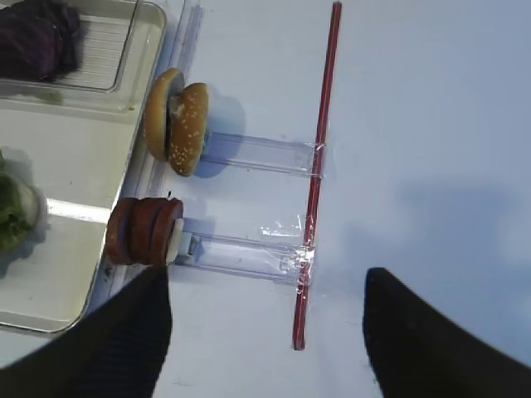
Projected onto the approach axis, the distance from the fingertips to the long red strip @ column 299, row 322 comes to 21.0 cm.
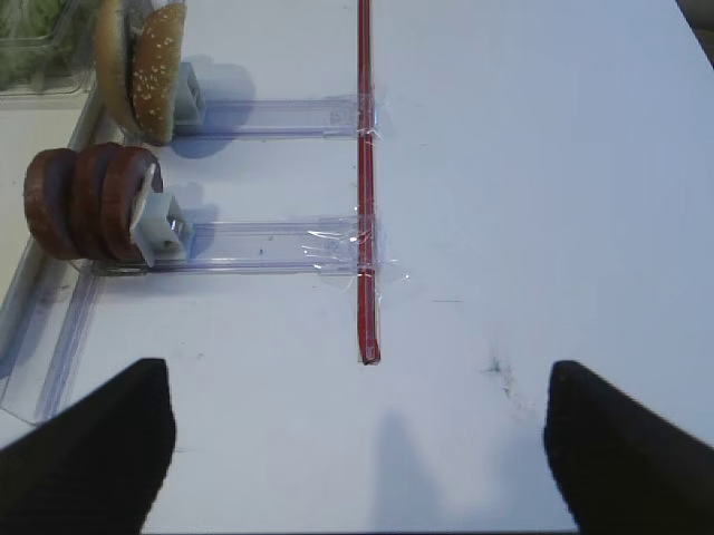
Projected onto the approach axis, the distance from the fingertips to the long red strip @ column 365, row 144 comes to 28.9 cm.
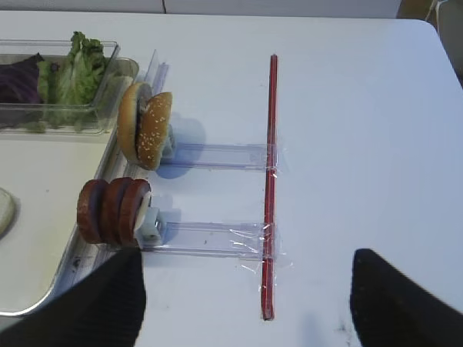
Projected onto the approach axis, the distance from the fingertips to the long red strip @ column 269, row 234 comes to 24.6 cm.
